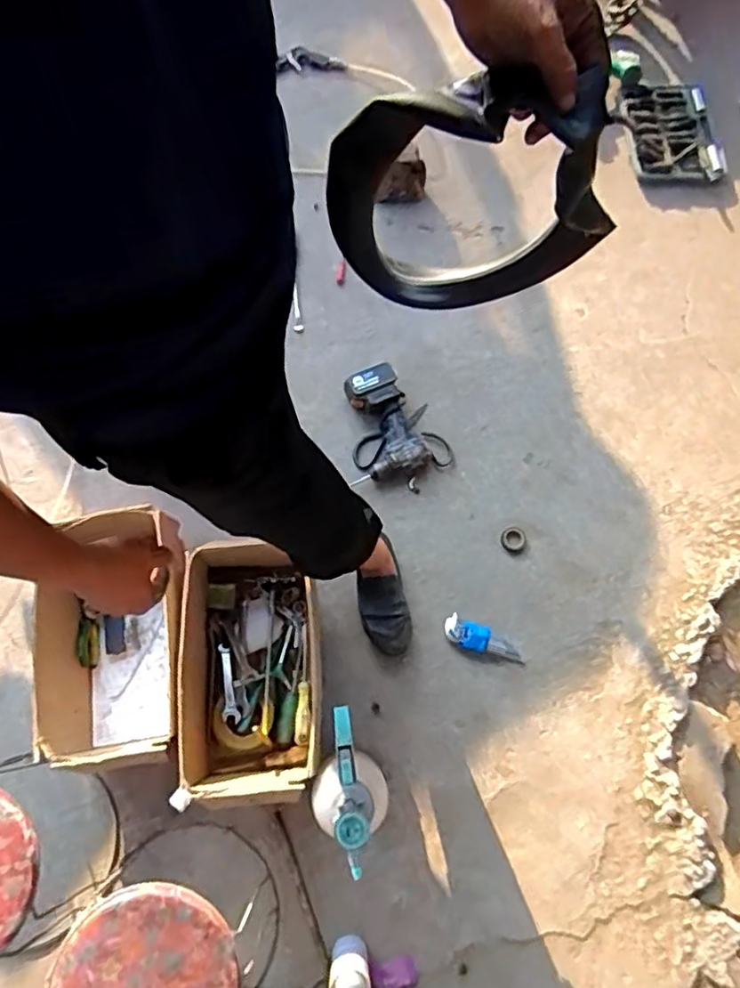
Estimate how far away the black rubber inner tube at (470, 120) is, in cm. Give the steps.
Opposite edges: (328, 224), (615, 224)
Actual size: about 28.5 cm
Size in the image = 615 - 328 = 287 px
Focal length: about 620 px
Distance from the camera = focal length * actual size / size in the image = 620 * 28.5 / 287 = 61.6 cm
